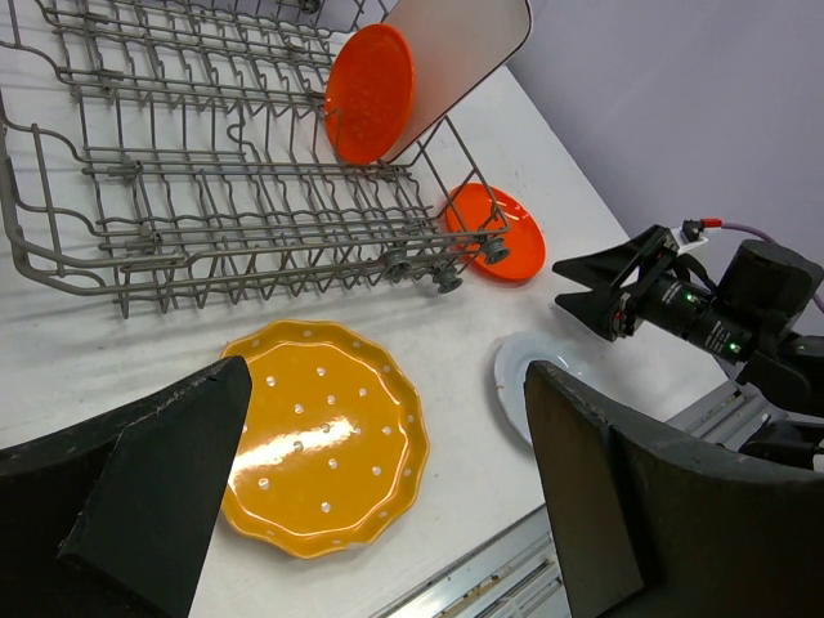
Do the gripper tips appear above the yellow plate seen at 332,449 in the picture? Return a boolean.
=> true
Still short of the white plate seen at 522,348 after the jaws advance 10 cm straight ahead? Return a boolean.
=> true
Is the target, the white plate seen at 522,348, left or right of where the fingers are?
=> right
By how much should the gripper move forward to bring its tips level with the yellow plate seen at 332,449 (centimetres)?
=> 9.6 cm
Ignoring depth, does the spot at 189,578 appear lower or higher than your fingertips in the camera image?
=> lower
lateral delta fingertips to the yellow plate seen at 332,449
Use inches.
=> left 2.1 in
